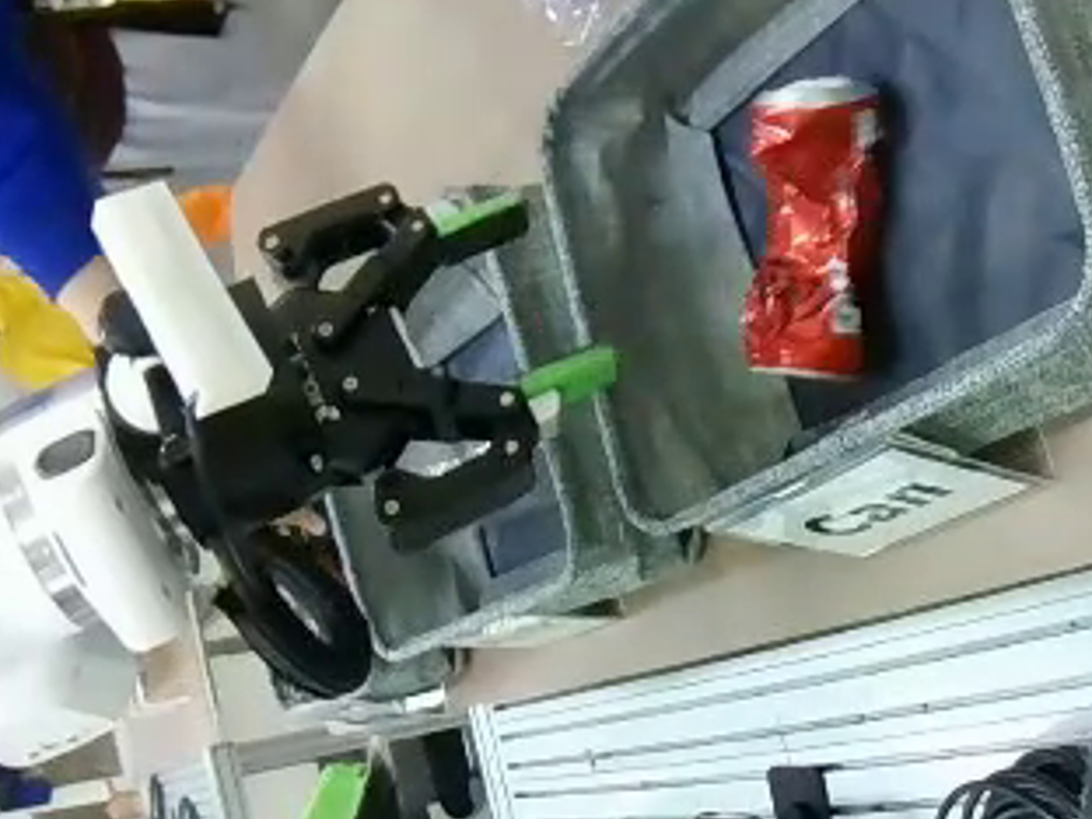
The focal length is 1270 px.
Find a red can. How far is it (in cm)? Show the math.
Position in the image: (817, 127)
Opposite edges: (807, 376), (818, 82)
Size in pixels = sqrt((818 - 807)**2 + (376 - 82)**2) = 294 px
Actual size ~ 12.1 cm
Depth = focal length * actual size / size in pixels = 1270 * 12.1 / 294 = 52.3 cm
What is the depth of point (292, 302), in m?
0.434
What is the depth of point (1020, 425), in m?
0.452
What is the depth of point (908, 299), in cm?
52.1
